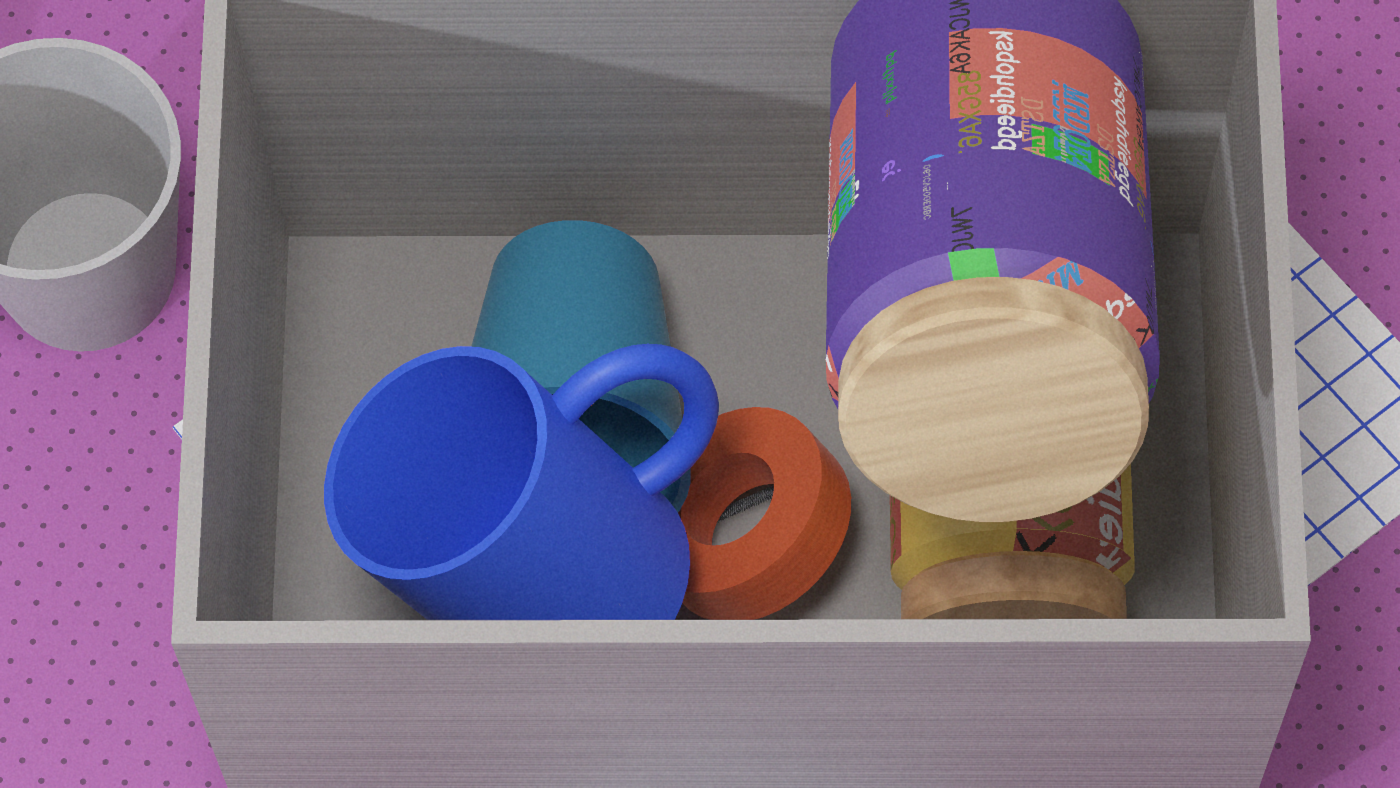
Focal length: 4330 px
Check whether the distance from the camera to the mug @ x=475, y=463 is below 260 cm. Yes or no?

yes

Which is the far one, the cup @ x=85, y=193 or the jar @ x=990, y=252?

The cup.

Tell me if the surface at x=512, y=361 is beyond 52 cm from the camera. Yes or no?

yes

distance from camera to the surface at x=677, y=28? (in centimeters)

That's 124 cm.

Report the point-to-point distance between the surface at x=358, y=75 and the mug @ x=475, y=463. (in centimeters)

~12 cm

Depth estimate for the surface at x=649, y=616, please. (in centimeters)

Around 125 cm.

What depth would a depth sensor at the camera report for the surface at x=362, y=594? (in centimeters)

Looks like 132 cm.

